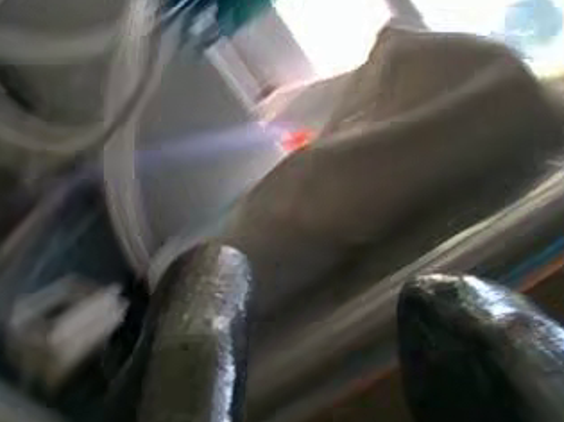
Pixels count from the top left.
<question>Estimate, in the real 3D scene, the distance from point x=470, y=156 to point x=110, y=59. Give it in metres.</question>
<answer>Around 0.229 m.</answer>
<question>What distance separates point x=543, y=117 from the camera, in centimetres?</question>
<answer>Close to 39.3 cm.</answer>
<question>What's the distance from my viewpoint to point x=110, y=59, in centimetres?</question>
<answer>Close to 45.7 cm.</answer>
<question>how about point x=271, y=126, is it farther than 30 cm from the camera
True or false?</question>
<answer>true</answer>
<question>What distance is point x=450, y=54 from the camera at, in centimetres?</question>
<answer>40.1 cm.</answer>
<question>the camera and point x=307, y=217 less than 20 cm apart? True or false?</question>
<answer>false</answer>
